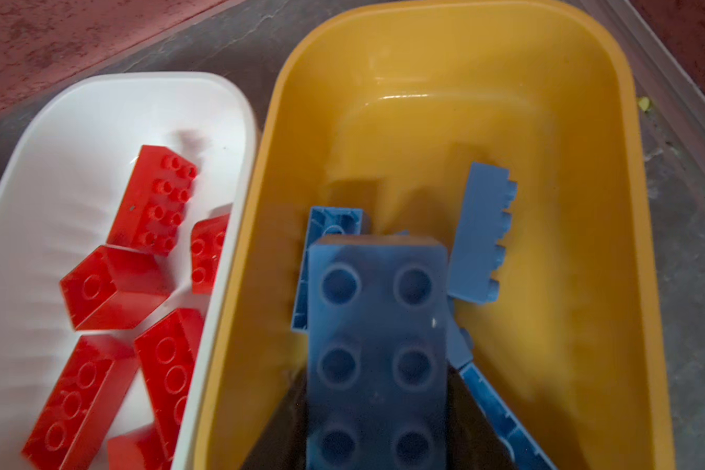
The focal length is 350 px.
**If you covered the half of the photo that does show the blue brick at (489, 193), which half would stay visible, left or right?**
left

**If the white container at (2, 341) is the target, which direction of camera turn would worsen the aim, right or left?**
right

